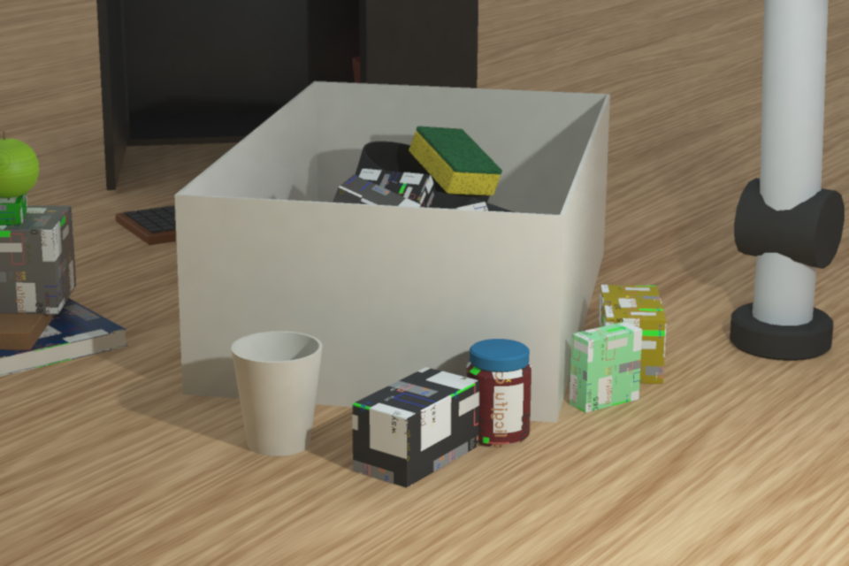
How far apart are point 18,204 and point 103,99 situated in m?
0.67

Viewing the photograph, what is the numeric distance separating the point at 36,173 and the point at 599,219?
28.00 inches

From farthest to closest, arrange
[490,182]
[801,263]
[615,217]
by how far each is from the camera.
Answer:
[615,217] > [490,182] > [801,263]

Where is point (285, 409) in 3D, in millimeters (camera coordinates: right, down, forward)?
(-134, 122, 1644)

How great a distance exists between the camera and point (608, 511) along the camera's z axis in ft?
5.09

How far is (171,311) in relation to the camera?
81.59 inches

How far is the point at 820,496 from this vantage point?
5.203 feet

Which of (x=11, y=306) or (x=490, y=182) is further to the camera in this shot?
(x=490, y=182)

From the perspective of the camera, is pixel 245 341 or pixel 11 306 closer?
pixel 245 341

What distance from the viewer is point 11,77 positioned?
3436 mm

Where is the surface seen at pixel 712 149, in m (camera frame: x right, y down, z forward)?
(0.487, -0.225, 2.886)

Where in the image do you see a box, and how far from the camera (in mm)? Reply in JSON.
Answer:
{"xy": [605, 366], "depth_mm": 1772}

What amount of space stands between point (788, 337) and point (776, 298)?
1.85 inches

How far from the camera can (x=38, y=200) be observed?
2.55 m

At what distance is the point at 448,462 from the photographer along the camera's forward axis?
1649 mm

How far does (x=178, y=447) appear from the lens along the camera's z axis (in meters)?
1.68

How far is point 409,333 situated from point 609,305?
254 millimetres

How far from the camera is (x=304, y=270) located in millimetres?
1748
